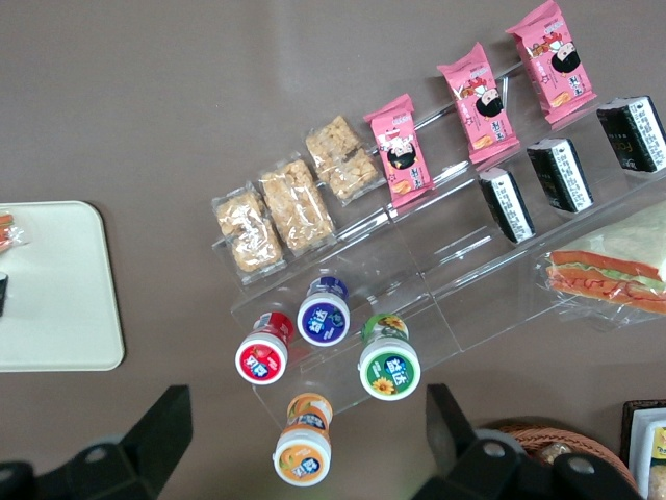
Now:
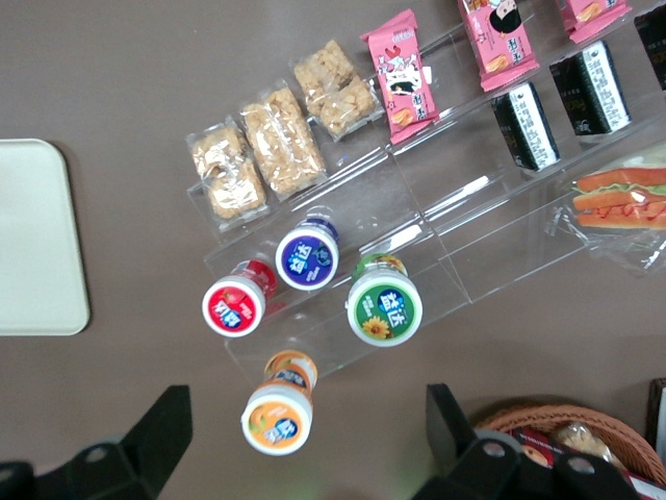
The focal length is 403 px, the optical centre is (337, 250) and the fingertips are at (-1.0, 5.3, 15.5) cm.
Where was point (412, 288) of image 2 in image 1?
[412, 354]
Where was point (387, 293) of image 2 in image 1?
[392, 359]
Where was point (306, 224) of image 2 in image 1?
[321, 287]
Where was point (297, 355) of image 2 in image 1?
[315, 398]
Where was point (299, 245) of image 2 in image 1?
[317, 310]
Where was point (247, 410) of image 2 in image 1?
[277, 451]
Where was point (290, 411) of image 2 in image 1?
[313, 452]
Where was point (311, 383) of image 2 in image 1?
[328, 422]
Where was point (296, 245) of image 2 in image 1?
[314, 310]
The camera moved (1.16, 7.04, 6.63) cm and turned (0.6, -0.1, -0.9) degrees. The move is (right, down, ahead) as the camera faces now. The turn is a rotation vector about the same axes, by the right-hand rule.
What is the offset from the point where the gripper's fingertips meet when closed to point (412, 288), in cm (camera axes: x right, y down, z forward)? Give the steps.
Match in image 1: (412, 354)
Lens distortion: small
With the camera's turn undone = (412, 354) rotated by (-0.6, 0.1, 0.9) degrees = (411, 360)
Parallax in y = 360 - 288 = 72 px
Pixels from centre = 360 - 250 = 110 px
Depth = (focal length × move down - pixels from centre × move ahead) / parallax = (403 × 7.04 - 110 × 6.63) / 72 = (2837.12 - 729.3) / 72 = 2107.82 / 72 = 29.3 cm
Right of the camera = (x - centre x) × depth / focal length = (412 - 337) × 29.3 / 403 = 5.5 cm
Down from the camera = (y - centre y) × depth / focal length = (288 - 250) × 29.3 / 403 = 2.8 cm
Offset = (right, down, depth) - fingertips = (5.5, 2.8, 29.3) - (-1.0, 5.3, 15.5) = (6.5, -2.5, 13.8) cm
Would closing now pinch that exact spot? no
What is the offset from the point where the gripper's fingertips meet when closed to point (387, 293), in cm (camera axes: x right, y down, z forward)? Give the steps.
Match in image 1: (392, 359)
Lens distortion: small
With the camera's turn undone = (392, 359) rotated by (-0.6, 0.1, 0.9) degrees = (391, 364)
Parallax in y = 364 - 293 = 71 px
Pixels from centre = 364 - 250 = 114 px
Depth = (focal length × move down - pixels from centre × move ahead) / parallax = (403 × 7.04 - 114 × 6.63) / 71 = (2837.12 - 755.82) / 71 = 2081.3 / 71 = 29.3 cm
Right of the camera = (x - centre x) × depth / focal length = (387 - 337) × 29.3 / 403 = 3.6 cm
Down from the camera = (y - centre y) × depth / focal length = (293 - 250) × 29.3 / 403 = 3.1 cm
Offset = (right, down, depth) - fingertips = (3.6, 3.1, 29.3) - (-1.0, 5.3, 15.5) = (4.6, -2.2, 13.8) cm
Would closing now pinch that exact spot? no
